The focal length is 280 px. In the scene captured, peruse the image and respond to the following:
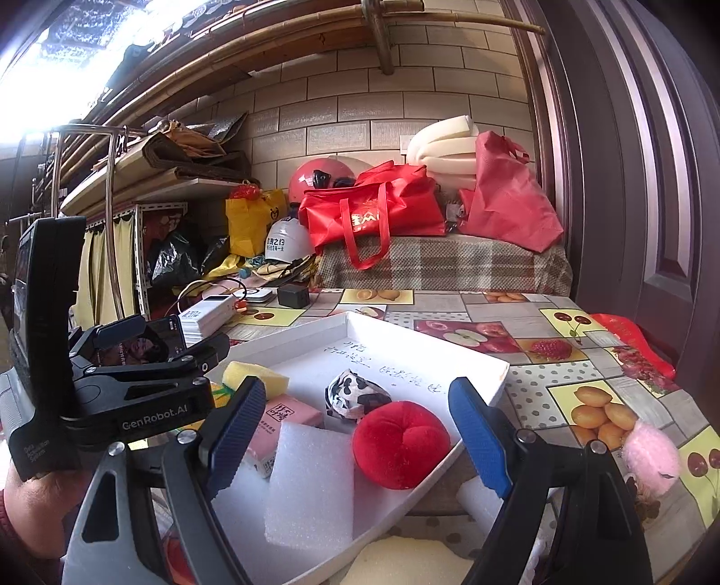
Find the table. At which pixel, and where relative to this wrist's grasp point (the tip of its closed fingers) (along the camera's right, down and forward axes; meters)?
[517, 315], offset (0.307, -0.017, 0.341)

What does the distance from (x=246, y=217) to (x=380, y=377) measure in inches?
31.59

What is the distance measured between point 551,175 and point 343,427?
3.122ft

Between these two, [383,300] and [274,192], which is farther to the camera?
[274,192]

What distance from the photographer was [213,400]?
0.369 feet

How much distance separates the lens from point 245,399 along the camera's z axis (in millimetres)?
94

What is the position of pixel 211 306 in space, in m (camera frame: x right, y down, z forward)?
(-0.265, 0.002, 0.458)

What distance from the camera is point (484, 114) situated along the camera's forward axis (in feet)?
2.722

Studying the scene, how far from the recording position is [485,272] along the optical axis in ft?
2.224

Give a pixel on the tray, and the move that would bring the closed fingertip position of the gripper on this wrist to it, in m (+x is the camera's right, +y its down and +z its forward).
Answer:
(425, 340), offset (0.079, 0.005, 0.190)

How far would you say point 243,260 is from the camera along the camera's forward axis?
3.237 ft

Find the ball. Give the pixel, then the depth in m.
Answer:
(400, 443), 0.156 m

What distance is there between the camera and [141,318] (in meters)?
0.194

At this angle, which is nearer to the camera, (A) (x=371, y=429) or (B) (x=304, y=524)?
(B) (x=304, y=524)

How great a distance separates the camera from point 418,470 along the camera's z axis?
14.5cm

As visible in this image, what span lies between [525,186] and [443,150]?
0.261 meters

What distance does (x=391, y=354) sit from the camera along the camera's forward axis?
35.6cm

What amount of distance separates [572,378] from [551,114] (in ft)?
2.794

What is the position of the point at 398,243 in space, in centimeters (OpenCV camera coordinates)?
(11.2, -16.6, 73.1)

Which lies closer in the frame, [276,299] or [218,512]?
[218,512]
